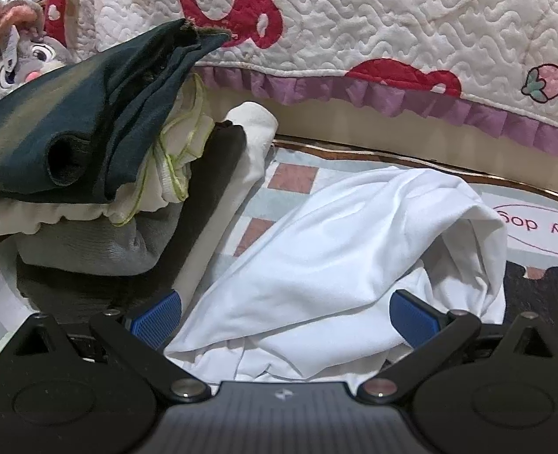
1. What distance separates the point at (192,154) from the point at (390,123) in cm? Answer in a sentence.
They're about 34.1 centimeters apart.
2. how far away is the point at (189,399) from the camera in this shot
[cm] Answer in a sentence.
The point at (189,399) sits about 5.8 centimeters away.
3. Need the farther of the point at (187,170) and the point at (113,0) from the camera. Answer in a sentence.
I think the point at (113,0).
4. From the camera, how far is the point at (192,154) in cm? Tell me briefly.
Roughly 31.0 centimeters.
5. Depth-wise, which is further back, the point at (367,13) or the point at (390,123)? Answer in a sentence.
The more distant is the point at (390,123).
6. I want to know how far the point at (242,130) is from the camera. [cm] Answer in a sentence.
The point at (242,130) sits about 43.1 centimeters away.
